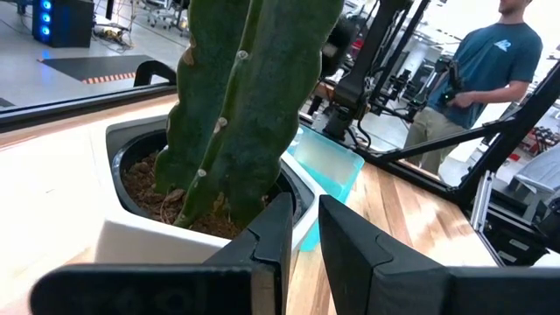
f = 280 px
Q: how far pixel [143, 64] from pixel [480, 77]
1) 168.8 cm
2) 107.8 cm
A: 1) 168.8 cm
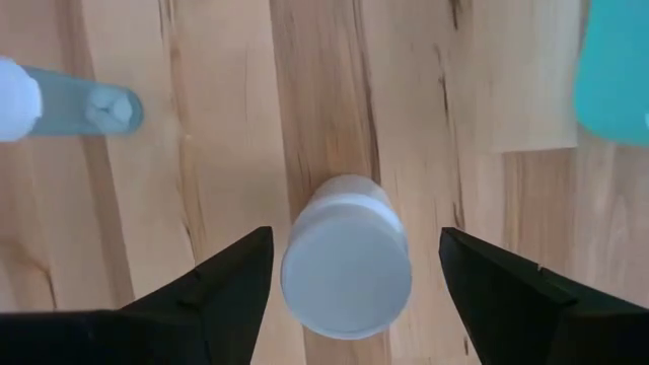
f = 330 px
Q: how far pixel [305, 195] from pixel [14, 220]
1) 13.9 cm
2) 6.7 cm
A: 1) 13.9 cm
